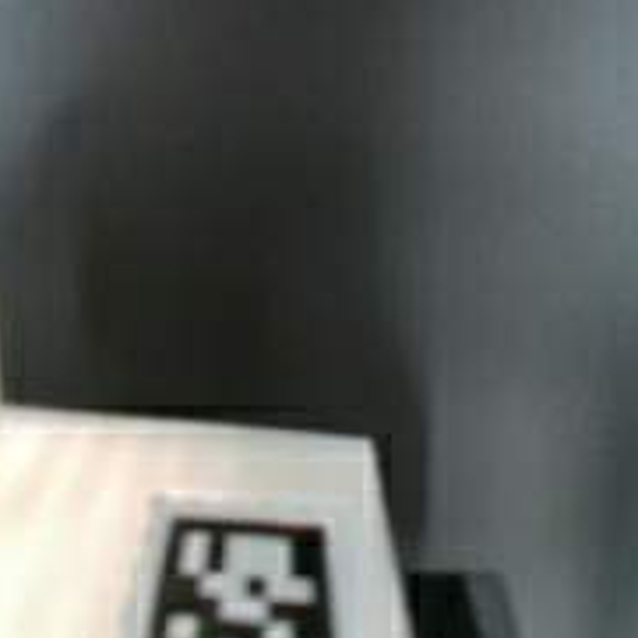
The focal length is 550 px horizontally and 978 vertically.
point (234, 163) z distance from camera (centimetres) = 11.2
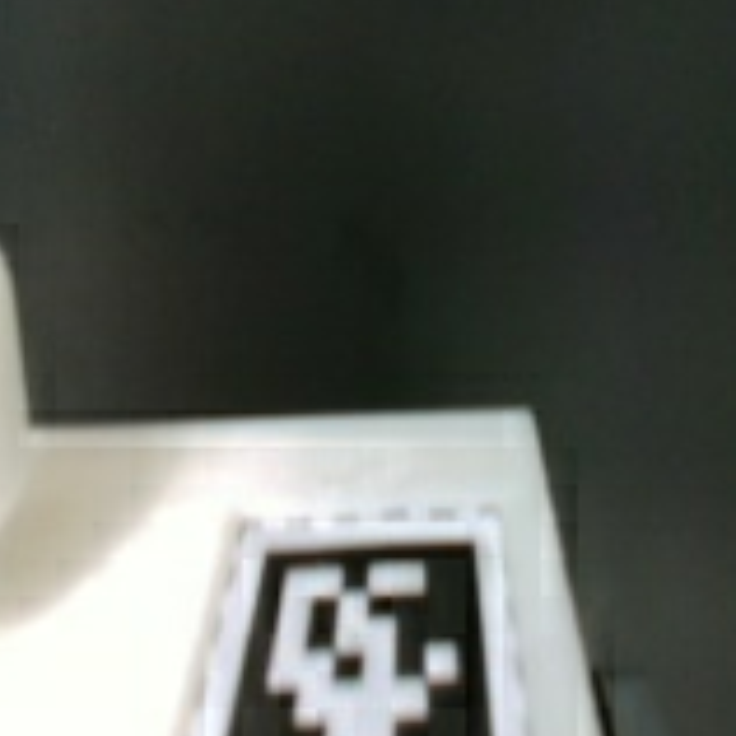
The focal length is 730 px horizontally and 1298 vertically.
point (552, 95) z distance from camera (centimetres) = 12.8
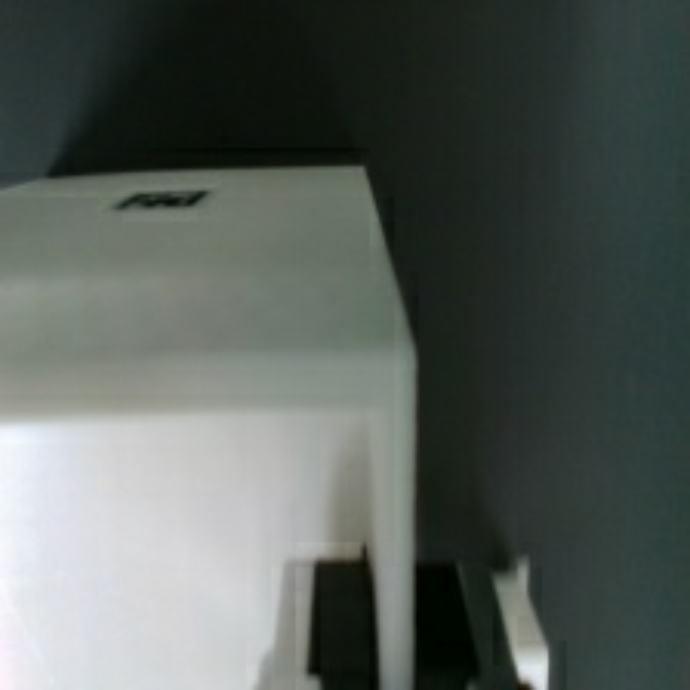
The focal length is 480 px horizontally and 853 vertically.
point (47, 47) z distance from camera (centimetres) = 16.5
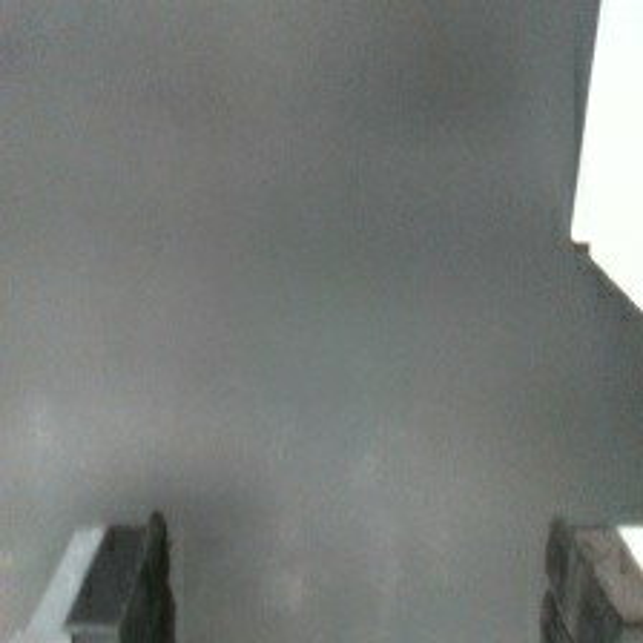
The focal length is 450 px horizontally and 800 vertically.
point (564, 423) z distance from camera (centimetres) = 14.2
